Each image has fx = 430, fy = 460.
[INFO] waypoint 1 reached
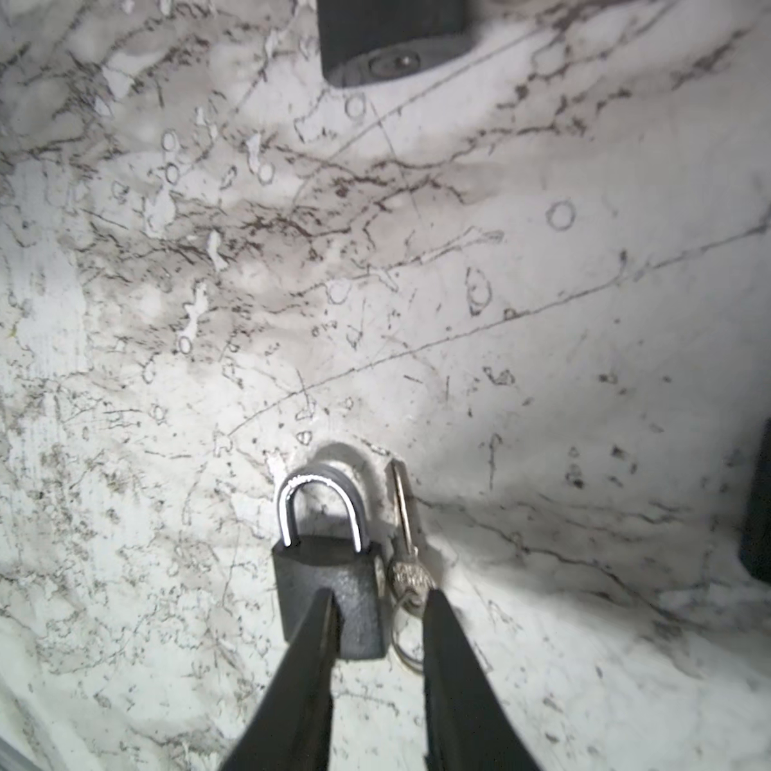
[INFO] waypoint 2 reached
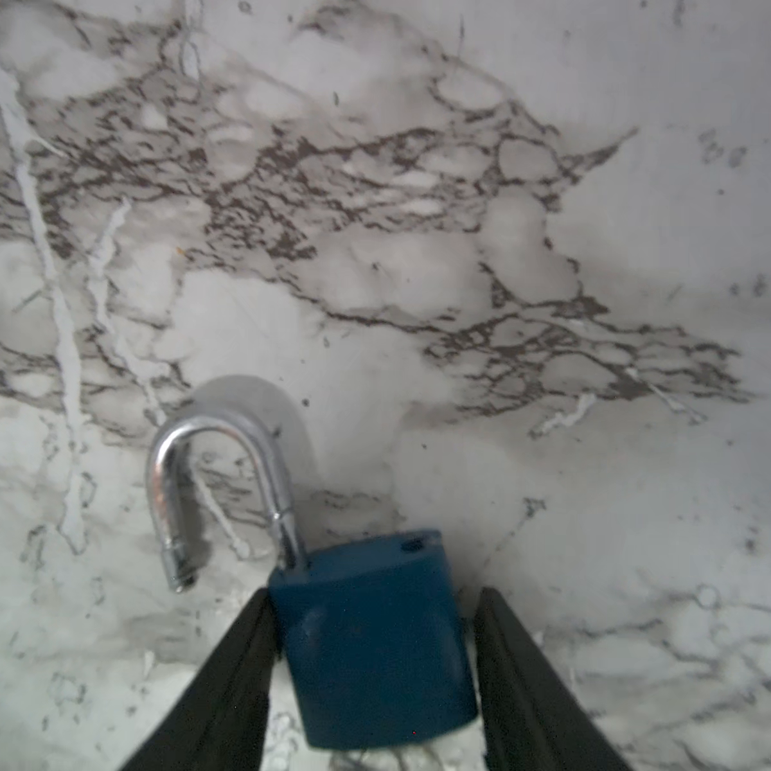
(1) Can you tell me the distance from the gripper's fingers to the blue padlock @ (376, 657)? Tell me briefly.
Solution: About 0.010 meters from the blue padlock @ (376, 657).
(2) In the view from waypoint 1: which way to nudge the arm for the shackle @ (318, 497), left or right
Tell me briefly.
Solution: The shackle @ (318, 497)? left.
